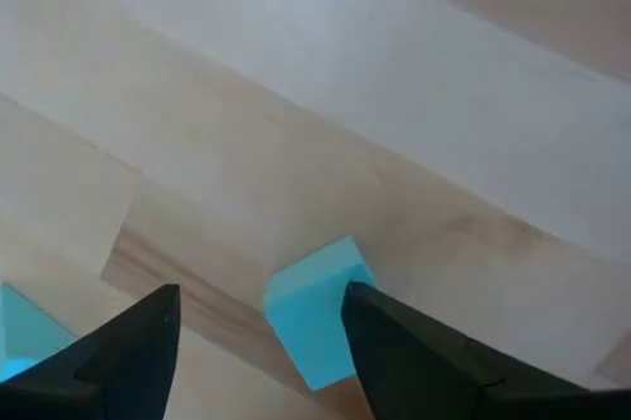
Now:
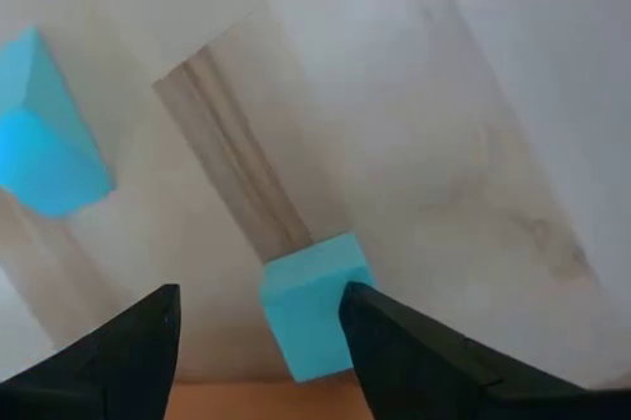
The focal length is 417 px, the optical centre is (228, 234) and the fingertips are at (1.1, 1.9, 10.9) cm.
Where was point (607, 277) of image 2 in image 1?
[579, 238]
